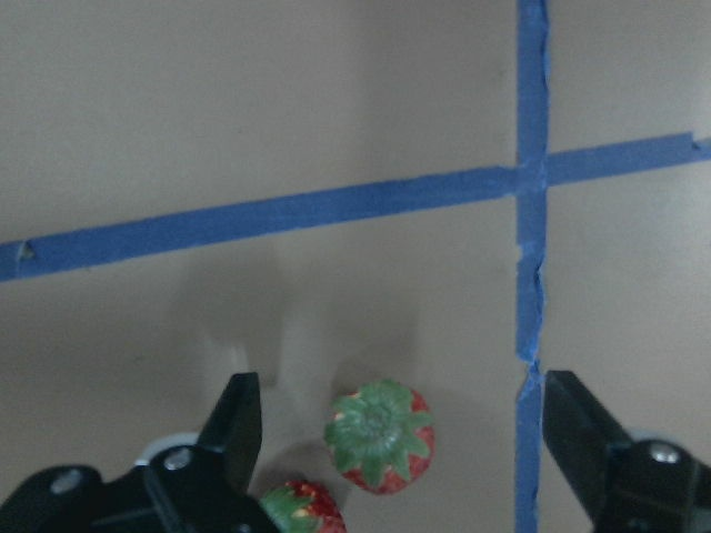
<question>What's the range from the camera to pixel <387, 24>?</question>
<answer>130 mm.</answer>
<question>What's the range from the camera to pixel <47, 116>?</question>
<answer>121 mm.</answer>
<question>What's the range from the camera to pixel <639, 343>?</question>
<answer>182 mm.</answer>
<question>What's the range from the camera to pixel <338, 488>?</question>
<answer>175 mm.</answer>
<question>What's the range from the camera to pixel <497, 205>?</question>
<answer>152 mm.</answer>
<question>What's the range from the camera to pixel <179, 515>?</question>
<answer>82 mm.</answer>
